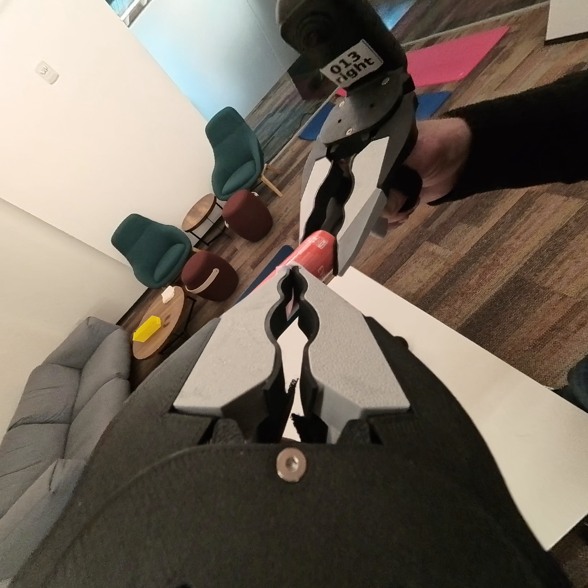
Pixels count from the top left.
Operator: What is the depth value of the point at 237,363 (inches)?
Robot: The camera is 3.0 inches from the point at 237,363.
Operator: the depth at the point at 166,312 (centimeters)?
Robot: Roughly 248.7 centimeters from the viewpoint.
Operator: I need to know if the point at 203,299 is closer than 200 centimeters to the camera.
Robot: No.
